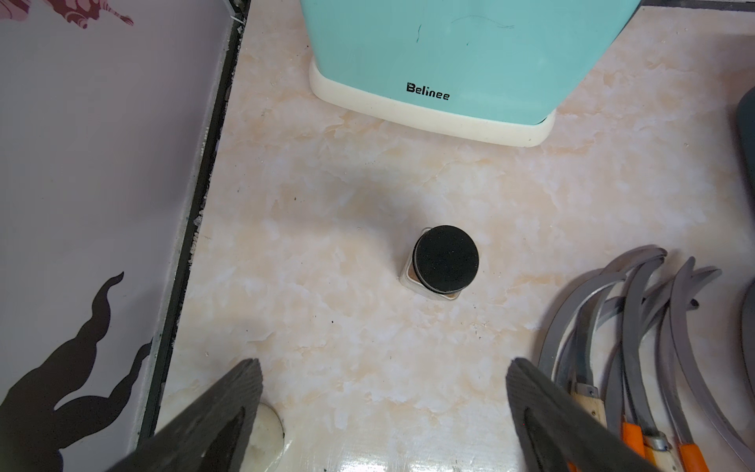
Depth of the mint-green toaster located at (470, 69) from the viewer? -> About 8.7 in
Can you estimate how wide the round black cap located at (446, 258) actually is? -> About 1.7 in
Checking: how far is the round black cap located at (446, 258) from the mint-green toaster located at (470, 69)? -> About 6.1 in
